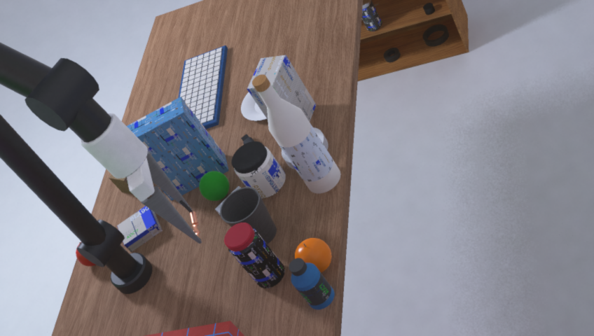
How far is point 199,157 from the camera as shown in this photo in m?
1.860

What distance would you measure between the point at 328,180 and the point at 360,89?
1.525 m

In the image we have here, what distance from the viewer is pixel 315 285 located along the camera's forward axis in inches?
58.43

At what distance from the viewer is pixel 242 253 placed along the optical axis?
5.026 feet

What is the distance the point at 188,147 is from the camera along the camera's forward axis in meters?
1.834

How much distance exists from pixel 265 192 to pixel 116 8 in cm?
306.2

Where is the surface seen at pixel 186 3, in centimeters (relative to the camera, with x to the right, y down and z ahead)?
(-56.3, -84.2, 422.5)

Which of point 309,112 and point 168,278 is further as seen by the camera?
point 309,112

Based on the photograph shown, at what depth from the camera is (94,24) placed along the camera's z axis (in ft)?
14.844

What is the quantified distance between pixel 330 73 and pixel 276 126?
1.376 feet

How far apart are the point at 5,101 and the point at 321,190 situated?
10.354 feet

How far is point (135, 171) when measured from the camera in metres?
1.184

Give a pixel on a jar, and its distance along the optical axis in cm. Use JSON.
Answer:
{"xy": [258, 169], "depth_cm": 172.8}

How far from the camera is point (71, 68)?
1.106 m

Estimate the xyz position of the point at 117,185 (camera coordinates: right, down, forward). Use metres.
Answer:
(-0.436, 0.043, 2.007)

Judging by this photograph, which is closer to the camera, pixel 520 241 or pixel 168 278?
pixel 168 278

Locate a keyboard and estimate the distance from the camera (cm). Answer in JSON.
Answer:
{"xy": [204, 85], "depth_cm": 214.5}

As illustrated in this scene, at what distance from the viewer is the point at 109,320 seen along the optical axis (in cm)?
175.6

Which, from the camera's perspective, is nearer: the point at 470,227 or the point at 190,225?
the point at 190,225
